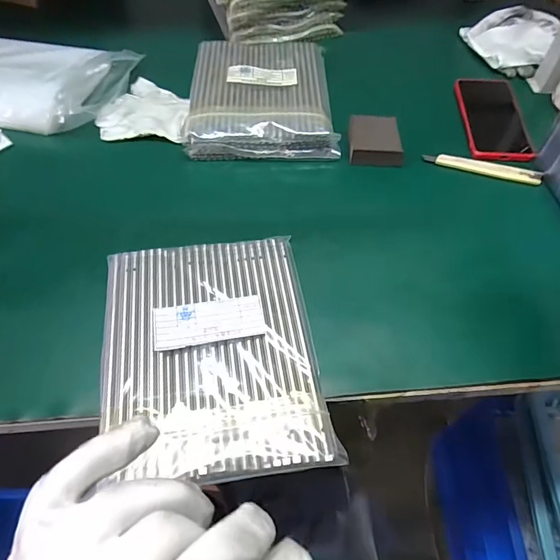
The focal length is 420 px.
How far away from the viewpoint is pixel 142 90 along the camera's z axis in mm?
587

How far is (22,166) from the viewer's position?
51.1 cm

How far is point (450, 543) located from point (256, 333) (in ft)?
2.718

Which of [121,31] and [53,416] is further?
[121,31]

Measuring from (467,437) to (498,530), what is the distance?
17.3 cm

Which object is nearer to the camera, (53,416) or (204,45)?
(53,416)

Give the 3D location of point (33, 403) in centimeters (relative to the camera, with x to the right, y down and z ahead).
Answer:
(-21.0, 10.5, 35.4)

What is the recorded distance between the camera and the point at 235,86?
0.550 m

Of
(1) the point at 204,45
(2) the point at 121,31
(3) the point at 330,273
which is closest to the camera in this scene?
(3) the point at 330,273

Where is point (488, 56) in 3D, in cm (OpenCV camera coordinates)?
(31.2, -33.5, 62.3)

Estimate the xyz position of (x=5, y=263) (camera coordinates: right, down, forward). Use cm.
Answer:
(-28.5, -1.7, 43.2)

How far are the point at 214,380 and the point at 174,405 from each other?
3.8 cm

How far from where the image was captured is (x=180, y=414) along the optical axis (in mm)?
338

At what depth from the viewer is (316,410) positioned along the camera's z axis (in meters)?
0.345

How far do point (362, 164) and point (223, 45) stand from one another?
0.954ft

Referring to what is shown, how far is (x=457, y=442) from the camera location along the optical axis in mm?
897

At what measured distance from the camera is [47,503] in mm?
160

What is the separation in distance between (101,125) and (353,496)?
21.50 inches

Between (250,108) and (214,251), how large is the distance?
212mm

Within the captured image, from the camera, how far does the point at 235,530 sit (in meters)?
0.161

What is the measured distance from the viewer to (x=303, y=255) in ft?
1.460

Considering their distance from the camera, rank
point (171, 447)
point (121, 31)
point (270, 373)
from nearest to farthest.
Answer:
point (171, 447), point (270, 373), point (121, 31)

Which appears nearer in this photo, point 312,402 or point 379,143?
point 312,402
